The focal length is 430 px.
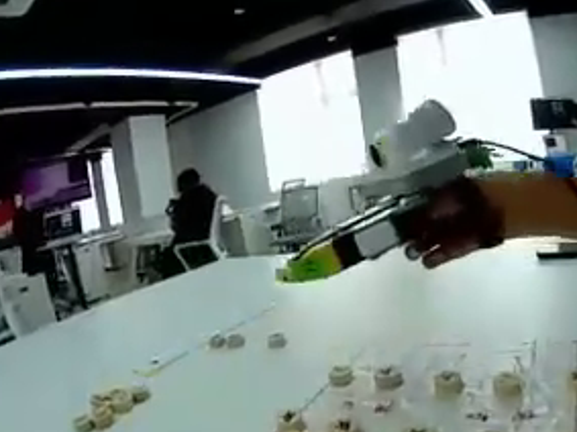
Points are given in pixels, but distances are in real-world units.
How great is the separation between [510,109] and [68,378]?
4.892m

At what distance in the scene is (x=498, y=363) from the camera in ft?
1.225

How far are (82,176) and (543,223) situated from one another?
11.362ft

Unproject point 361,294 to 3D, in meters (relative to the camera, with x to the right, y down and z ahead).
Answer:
(0.125, 0.136, 0.729)

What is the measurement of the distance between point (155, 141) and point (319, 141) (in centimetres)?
271.9

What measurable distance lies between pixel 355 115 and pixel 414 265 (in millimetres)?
4932

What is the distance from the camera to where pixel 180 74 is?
5153mm

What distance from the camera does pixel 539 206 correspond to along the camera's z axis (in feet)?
1.171

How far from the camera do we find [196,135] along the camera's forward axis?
23.161 feet

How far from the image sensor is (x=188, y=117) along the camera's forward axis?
710.8 centimetres

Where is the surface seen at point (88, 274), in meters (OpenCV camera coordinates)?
(-2.613, 0.671, 5.114)

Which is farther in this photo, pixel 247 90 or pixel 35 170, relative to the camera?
pixel 247 90

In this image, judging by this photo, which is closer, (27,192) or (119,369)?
(119,369)

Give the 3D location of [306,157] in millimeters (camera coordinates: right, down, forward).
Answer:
(243, -808, 6027)

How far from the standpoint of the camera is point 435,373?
0.391 meters

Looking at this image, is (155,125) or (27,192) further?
(155,125)

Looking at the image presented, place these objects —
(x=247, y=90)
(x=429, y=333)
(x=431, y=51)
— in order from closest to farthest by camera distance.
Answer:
(x=429, y=333) → (x=431, y=51) → (x=247, y=90)

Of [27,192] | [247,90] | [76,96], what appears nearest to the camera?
[27,192]

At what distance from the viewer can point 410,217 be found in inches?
13.77

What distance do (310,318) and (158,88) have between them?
19.619 ft

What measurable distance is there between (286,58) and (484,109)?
2.808 metres

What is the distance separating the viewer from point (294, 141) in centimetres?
611.2

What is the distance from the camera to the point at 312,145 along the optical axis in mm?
5955
